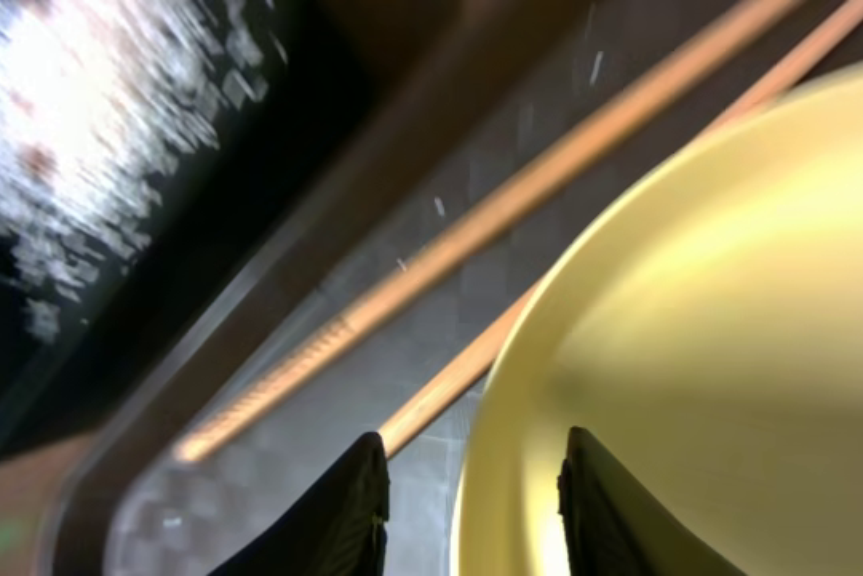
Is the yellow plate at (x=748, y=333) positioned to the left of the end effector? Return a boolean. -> False
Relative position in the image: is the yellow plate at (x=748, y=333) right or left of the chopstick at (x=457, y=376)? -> Right.
